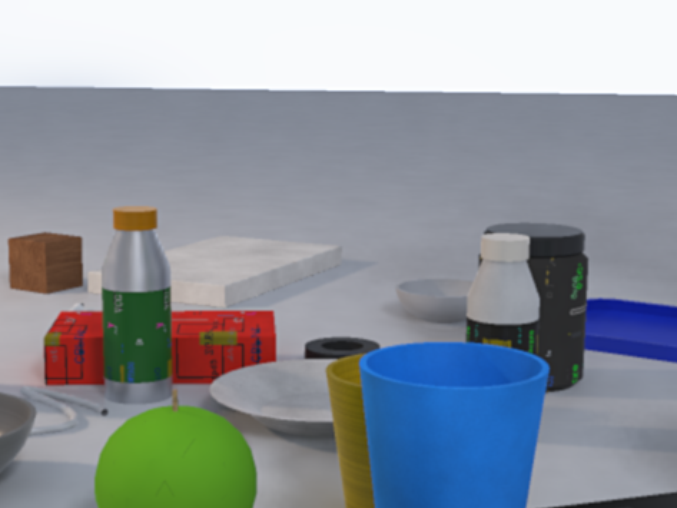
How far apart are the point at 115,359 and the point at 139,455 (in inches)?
11.77

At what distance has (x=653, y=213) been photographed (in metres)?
1.875

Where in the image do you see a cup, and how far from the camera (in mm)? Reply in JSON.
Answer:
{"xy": [451, 467], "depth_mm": 567}

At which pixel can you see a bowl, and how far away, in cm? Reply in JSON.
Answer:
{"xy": [435, 305], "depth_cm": 114.6}

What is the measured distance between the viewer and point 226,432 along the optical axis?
0.636 meters

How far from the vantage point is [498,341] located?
0.828 meters

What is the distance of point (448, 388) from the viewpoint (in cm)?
55.7

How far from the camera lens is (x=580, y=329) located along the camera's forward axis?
95.2cm

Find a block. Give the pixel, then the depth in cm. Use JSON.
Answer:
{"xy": [45, 262], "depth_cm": 127.3}

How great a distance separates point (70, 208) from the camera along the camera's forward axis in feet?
6.152

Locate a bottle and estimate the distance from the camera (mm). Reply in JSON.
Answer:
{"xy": [136, 311], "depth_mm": 900}

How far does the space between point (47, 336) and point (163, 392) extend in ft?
0.324

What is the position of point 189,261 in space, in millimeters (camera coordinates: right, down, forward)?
(-150, 7, 1346)

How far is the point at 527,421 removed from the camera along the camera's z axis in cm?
57.5

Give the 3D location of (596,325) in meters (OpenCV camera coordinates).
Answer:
(0.223, 0.062, 1.153)

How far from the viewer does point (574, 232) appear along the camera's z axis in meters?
0.952
